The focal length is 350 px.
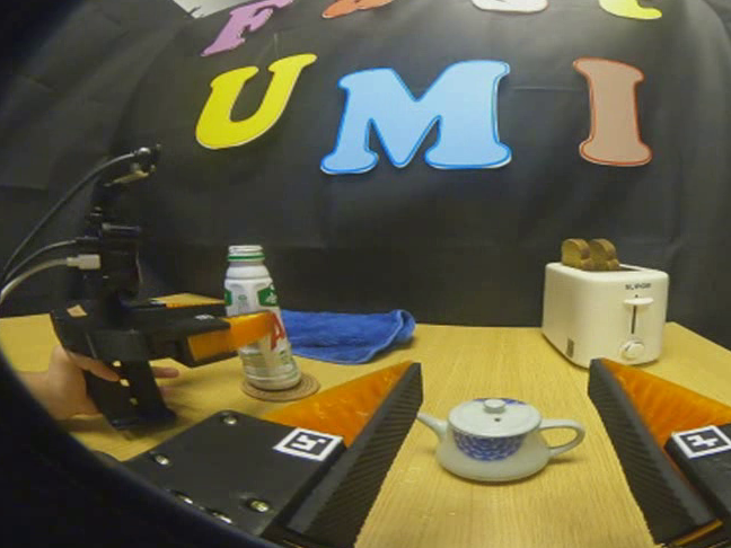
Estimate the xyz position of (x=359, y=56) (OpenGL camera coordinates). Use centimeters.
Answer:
(-6.6, 53.4, -61.1)

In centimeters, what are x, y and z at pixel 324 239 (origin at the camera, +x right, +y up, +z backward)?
(-8.5, 7.5, -67.8)

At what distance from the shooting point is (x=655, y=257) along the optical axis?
0.468 meters

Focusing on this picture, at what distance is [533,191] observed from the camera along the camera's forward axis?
53.6 centimetres

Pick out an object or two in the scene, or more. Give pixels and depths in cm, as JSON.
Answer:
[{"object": "white-and-blue teapot", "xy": [498, 436], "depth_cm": 18.7}, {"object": "toaster", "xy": [606, 314], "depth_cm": 34.2}, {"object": "bottle", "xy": [267, 365], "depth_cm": 34.8}, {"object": "towel", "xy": [345, 333], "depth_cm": 52.9}]

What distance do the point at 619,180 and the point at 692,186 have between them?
16.8 cm

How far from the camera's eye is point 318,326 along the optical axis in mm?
566

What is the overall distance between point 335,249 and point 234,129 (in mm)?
426

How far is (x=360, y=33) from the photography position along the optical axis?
0.608 m

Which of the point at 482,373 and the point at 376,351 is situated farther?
the point at 376,351

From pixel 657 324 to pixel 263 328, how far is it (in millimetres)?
471

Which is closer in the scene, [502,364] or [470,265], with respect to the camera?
[502,364]

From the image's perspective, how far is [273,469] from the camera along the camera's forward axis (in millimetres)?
67

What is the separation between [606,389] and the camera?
0.099 meters

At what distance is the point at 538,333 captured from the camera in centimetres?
55.8

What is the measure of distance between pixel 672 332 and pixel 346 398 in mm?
631

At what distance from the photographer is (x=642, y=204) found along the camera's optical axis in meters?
0.464
